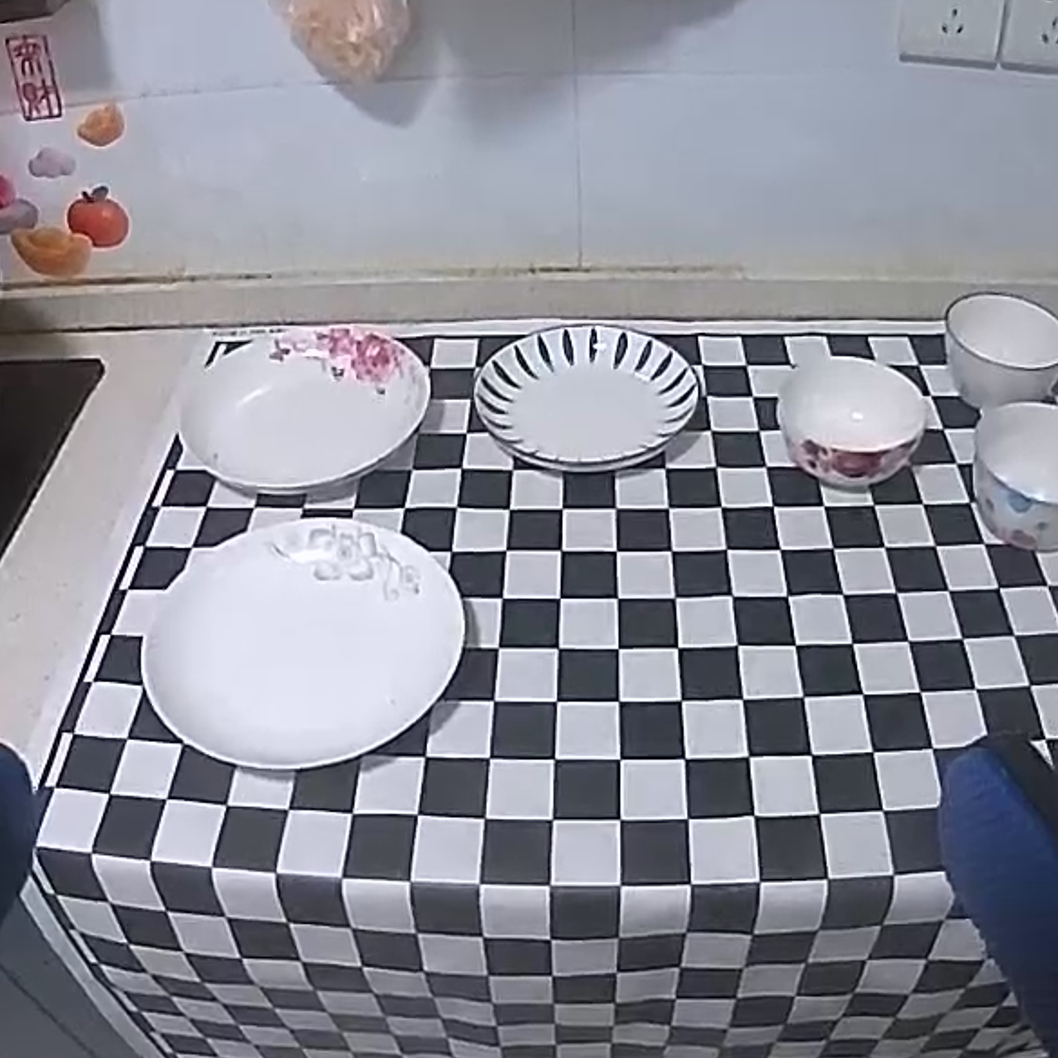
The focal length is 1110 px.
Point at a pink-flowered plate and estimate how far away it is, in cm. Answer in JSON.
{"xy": [302, 406], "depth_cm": 92.3}
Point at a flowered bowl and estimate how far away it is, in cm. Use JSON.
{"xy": [1046, 472], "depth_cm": 78.3}
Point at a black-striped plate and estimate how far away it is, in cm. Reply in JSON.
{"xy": [586, 395], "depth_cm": 91.0}
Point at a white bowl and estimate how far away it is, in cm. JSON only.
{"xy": [1008, 346], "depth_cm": 92.1}
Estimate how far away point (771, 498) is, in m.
0.805
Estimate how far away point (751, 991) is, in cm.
59.1
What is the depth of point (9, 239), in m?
0.926
